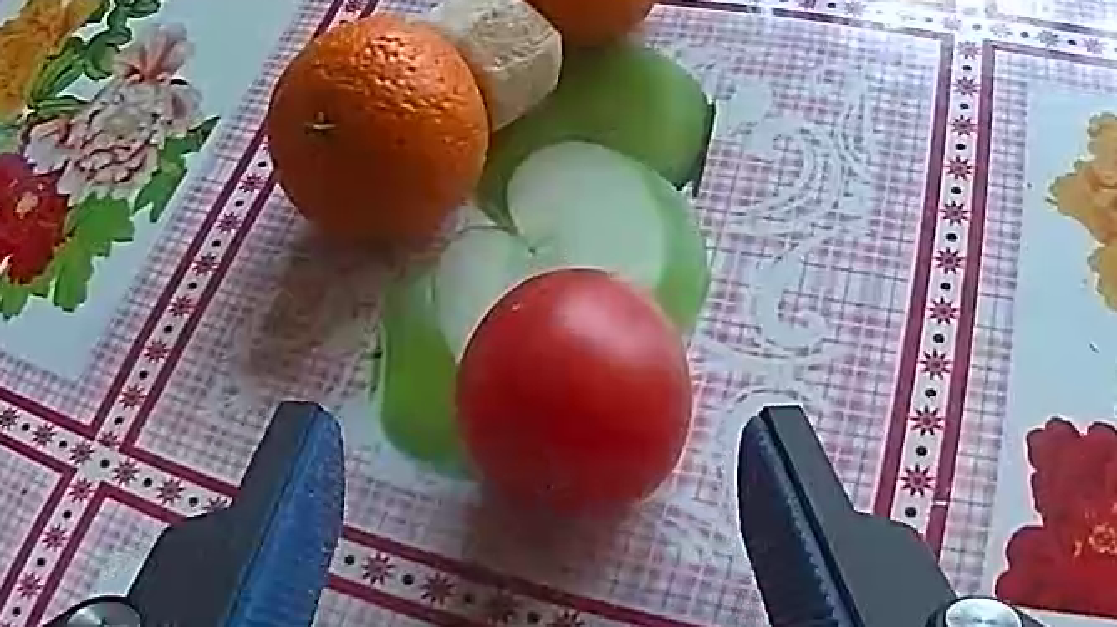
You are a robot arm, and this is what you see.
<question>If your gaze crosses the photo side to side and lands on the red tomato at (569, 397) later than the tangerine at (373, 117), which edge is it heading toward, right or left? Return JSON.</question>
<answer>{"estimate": "right"}</answer>
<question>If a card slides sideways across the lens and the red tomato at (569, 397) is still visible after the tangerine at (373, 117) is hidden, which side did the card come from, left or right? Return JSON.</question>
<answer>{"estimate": "left"}</answer>
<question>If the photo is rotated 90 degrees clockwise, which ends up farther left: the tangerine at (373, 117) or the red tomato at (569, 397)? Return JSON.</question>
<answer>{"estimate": "the red tomato"}</answer>
